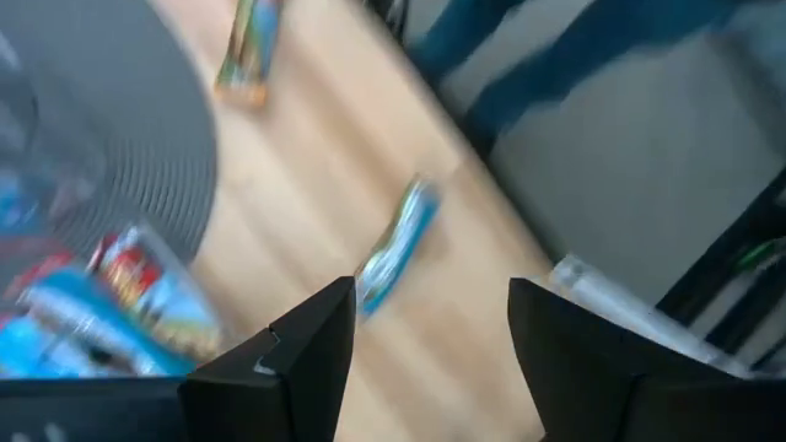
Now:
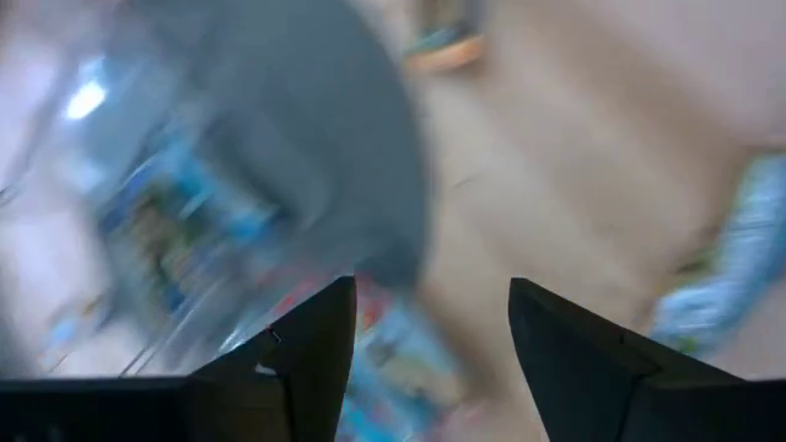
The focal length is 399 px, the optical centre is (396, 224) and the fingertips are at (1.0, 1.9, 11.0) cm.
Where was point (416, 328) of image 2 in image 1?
[185, 296]
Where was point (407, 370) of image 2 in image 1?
[174, 329]
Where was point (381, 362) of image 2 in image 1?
[150, 324]
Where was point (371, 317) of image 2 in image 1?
[142, 286]
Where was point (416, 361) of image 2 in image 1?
[184, 323]
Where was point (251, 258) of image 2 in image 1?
out of view
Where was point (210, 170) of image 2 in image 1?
out of view
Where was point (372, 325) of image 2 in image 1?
[143, 293]
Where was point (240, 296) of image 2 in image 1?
out of view
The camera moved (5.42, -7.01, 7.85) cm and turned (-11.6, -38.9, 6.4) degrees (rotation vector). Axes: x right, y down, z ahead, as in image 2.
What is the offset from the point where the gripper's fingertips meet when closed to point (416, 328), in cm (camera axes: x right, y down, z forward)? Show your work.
Same point in image 1: (185, 296)
Lens distortion: small
Corrected for the turn = (185, 296) rotated by (11.6, 38.9, -6.4) degrees = (479, 214)
Shift in y = 214 − 328 = -114 px
Pixels from centre = 214 − 224 = -10 px
Depth = (focal length × move down − pixels from centre × move ahead) ÷ shift = (399 × (-7.01) − (-10) × 7.85) ÷ (-114) = (-2796.99 − (-78.5)) ÷ (-114) = -2718.49 ÷ (-114) = 23.8 cm
Right of the camera = (x − centre x) × depth ÷ focal length = (416 − 396) × 23.8 ÷ 399 = 1.2 cm
Down from the camera = (y − centre y) × depth ÷ focal length = (328 − 224) × 23.8 ÷ 399 = 6.2 cm
From the fingertips = (right, down, depth) − fingertips = (1.2, 6.2, 23.8) − (1.0, 1.9, 11.0) = (0.2, 4.3, 12.8) cm
Between the fingers? no
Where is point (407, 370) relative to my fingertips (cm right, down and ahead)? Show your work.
Same point in image 1: (174, 329)
Lens distortion: small
Corrected for the turn = (174, 329) rotated by (11.6, 38.9, -6.4) degrees = (474, 243)
Shift in y = 243 − 370 = -127 px
Pixels from centre = 243 − 224 = 19 px
Depth = (focal length × move down − pixels from centre × move ahead) ÷ shift = (399 × (-7.01) − 19 × 7.85) ÷ (-127) = (-2796.99 − 149.15) ÷ (-127) = -2946.14 ÷ (-127) = 23.2 cm
Right of the camera = (x − centre x) × depth ÷ focal length = (407 − 396) × 23.2 ÷ 399 = 0.6 cm
Down from the camera = (y − centre y) × depth ÷ focal length = (370 − 224) × 23.2 ÷ 399 = 8.5 cm
From the fingertips = (right, down, depth) − fingertips = (0.6, 8.5, 23.2) − (1.0, 1.9, 11.0) = (-0.4, 6.6, 12.2) cm
Between the fingers? no
